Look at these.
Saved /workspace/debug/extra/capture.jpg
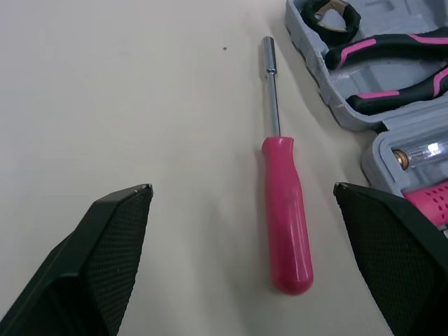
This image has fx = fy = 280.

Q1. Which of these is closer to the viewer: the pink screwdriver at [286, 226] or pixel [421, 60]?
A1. The pink screwdriver at [286, 226].

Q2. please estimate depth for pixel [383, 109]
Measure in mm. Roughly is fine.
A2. 172 millimeters.

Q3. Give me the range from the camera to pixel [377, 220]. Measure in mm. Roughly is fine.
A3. 74 millimeters.

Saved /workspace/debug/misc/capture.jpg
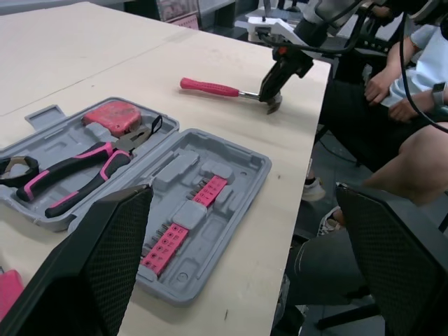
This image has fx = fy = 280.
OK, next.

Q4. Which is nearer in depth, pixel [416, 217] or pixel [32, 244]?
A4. Pixel [416, 217].

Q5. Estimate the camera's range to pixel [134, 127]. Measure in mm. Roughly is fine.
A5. 354 millimeters.

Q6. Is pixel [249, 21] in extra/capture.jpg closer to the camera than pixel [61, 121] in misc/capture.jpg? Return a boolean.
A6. True

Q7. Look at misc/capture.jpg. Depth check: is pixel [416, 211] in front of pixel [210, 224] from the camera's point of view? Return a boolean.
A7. True

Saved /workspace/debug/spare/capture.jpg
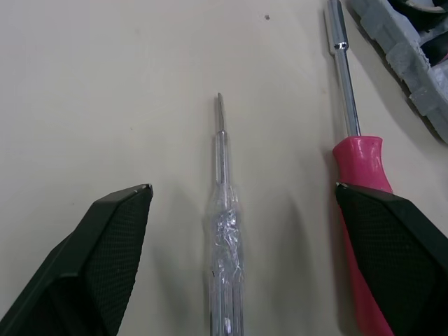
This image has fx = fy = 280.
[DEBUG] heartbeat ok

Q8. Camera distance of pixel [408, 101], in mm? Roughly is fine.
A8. 144 millimeters.

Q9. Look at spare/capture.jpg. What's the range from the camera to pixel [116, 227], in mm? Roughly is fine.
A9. 70 millimeters.

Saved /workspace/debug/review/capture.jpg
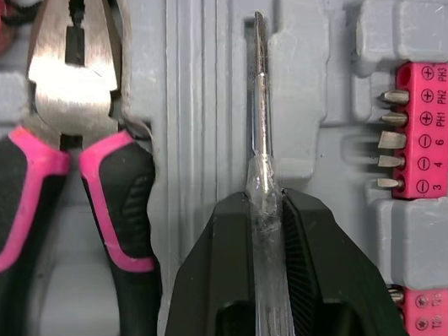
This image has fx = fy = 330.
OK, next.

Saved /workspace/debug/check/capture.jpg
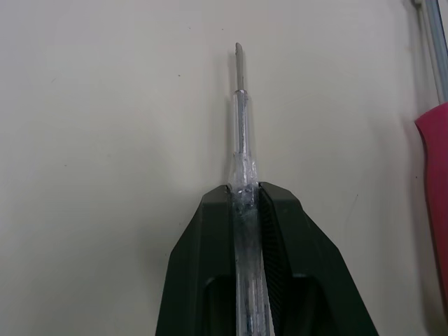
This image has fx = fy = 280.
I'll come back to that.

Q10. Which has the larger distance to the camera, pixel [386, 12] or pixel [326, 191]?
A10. Pixel [386, 12].

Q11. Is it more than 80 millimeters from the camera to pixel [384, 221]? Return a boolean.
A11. True

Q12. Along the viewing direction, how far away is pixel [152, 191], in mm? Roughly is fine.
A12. 105 millimeters.

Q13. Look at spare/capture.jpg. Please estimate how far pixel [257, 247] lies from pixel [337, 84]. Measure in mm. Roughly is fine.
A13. 97 millimeters.

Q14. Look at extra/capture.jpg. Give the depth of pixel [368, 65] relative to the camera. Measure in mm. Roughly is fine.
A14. 192 millimeters.

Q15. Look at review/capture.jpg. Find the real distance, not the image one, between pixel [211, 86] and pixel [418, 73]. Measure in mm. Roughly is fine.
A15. 70 millimeters.

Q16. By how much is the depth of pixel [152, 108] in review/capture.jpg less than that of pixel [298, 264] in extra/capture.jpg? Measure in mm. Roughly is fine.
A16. 26 millimeters.

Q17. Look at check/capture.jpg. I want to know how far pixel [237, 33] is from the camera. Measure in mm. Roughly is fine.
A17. 124 millimeters.

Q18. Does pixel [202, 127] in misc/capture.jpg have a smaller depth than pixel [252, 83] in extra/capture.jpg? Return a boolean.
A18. False

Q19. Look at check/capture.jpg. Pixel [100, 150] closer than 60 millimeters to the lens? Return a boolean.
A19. False

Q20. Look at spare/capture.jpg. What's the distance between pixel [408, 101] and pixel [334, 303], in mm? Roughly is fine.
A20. 110 millimeters.

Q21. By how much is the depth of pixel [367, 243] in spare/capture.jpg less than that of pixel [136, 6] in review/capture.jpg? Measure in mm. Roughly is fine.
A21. 28 millimeters.

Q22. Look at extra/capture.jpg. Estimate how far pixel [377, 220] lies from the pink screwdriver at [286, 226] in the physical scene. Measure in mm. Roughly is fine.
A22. 69 millimeters.

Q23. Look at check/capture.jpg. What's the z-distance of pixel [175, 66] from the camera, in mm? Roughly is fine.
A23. 121 millimeters.

